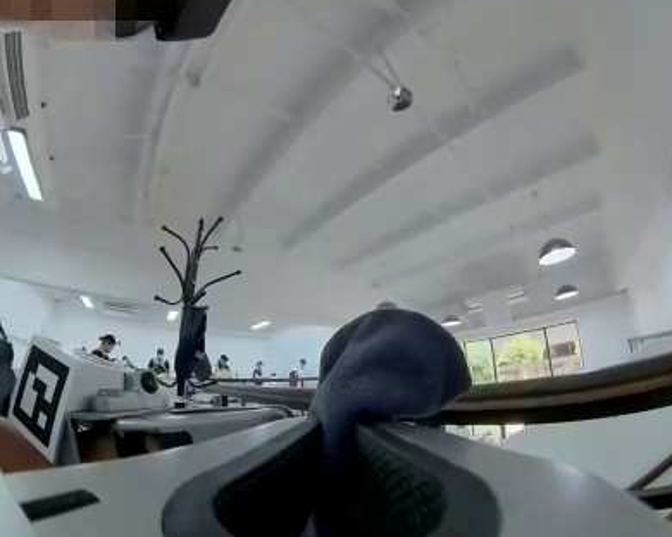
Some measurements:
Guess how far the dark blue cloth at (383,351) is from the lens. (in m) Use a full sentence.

The dark blue cloth at (383,351) appears at a camera distance of 0.11 metres.

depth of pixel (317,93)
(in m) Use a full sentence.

Pixel (317,93) lies at roughly 2.99 metres from the camera.

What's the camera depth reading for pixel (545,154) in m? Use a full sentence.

Pixel (545,154) is at a depth of 3.62 metres.

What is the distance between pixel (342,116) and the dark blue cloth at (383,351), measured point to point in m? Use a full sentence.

The distance of pixel (342,116) from the dark blue cloth at (383,351) is about 3.84 metres.

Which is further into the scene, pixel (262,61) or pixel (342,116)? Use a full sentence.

Out of pixel (262,61) and pixel (342,116), the one further from the camera is pixel (342,116).

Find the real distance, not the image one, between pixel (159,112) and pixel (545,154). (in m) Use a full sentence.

The direct distance between pixel (159,112) and pixel (545,154) works out to 5.83 metres.

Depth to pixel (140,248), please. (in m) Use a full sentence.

Pixel (140,248) has a depth from the camera of 4.81 metres.

